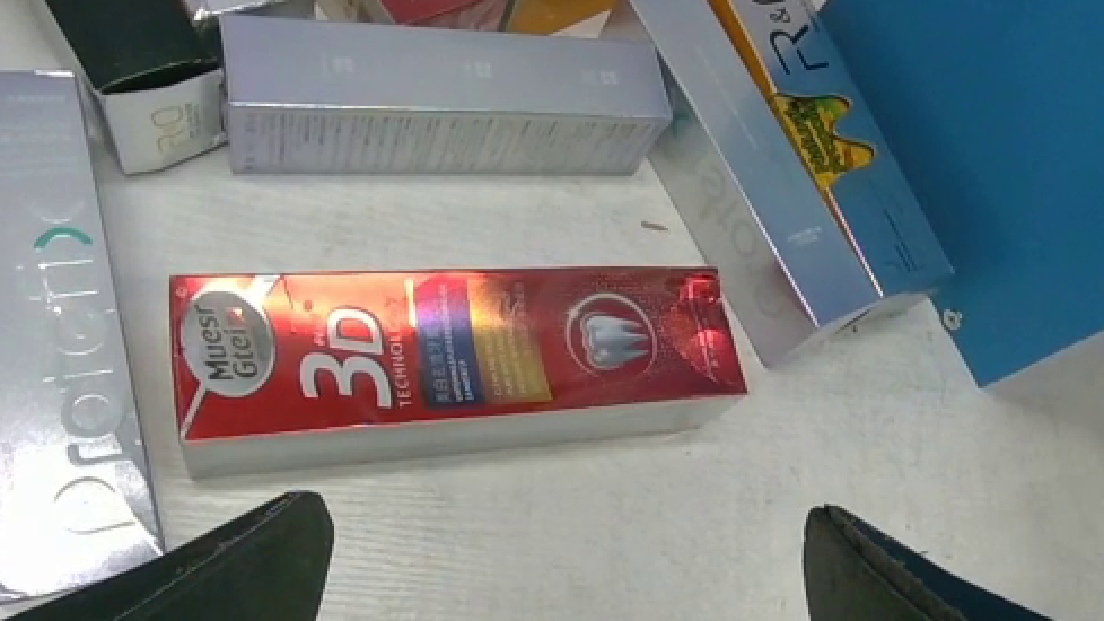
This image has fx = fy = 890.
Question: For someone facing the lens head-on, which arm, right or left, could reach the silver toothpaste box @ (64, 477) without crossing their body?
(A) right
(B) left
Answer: A

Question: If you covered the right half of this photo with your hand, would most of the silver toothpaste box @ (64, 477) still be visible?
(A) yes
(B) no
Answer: A

